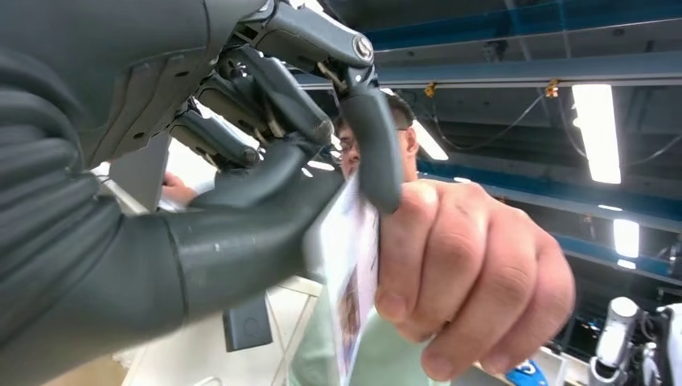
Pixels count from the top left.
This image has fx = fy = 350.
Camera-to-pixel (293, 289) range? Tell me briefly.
45.2 centimeters, roughly.
